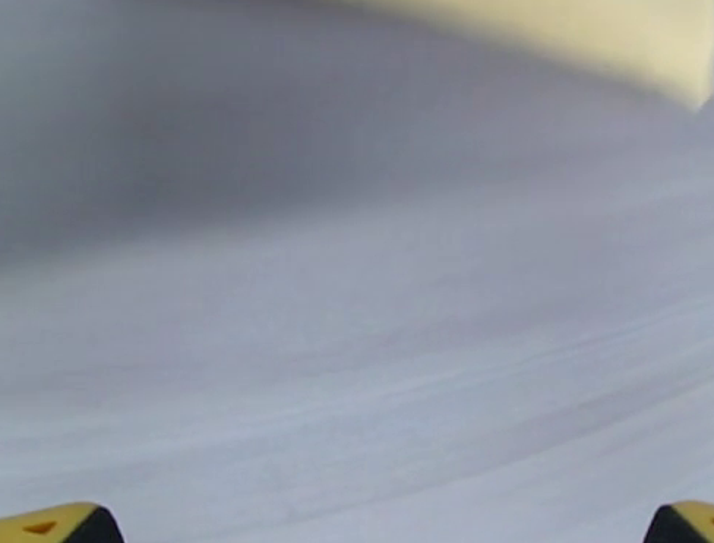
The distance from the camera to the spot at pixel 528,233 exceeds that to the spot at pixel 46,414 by 4.5 centimeters.
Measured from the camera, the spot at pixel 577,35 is 18.7 centimeters away.
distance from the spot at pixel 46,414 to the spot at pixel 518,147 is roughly 18.1 centimeters
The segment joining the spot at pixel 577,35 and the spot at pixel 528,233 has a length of 7.1 centimeters.
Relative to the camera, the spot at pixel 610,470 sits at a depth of 22.1 centimeters.
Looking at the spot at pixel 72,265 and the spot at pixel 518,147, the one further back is the spot at pixel 518,147.
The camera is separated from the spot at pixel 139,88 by 17.4 centimeters.
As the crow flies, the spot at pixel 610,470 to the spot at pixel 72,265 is 20.9 centimeters.
